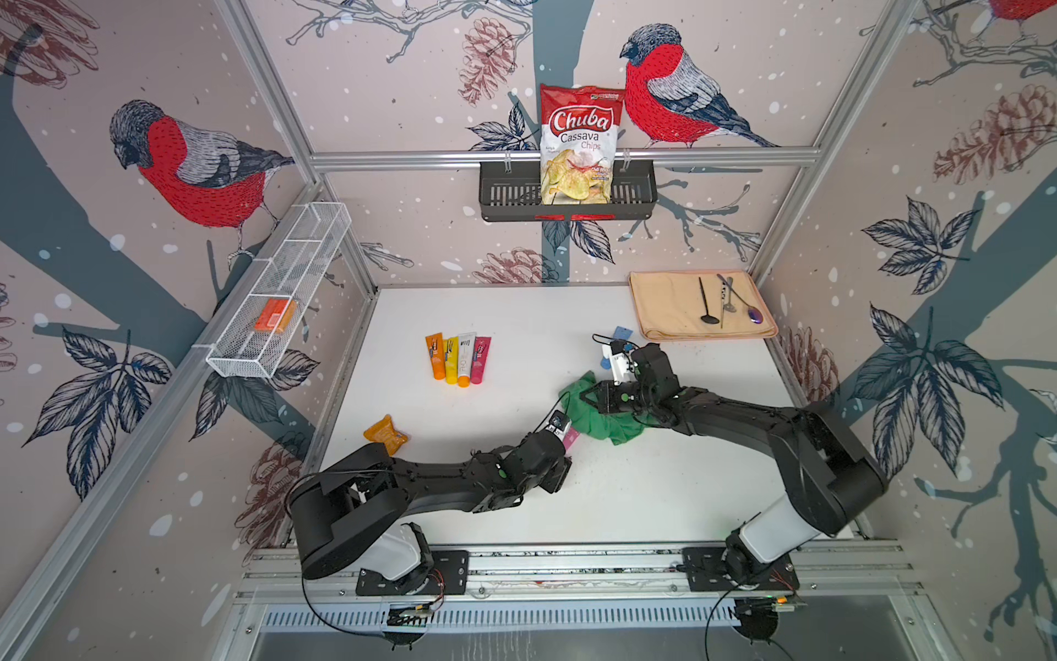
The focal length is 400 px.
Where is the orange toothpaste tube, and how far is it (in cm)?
(435, 342), 108.7 cm
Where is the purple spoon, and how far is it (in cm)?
(756, 316), 113.9 cm
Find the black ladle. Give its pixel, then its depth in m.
(707, 318), 1.151 m
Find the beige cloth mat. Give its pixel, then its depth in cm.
(672, 304), 117.8 cm
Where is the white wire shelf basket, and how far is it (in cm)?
(309, 235), 91.2 cm
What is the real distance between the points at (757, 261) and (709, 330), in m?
0.28
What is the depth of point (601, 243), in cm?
119.8
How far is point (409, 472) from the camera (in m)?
0.49
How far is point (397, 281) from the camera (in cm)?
126.9
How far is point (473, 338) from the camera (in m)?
1.09
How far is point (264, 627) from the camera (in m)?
0.70
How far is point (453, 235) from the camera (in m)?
1.16
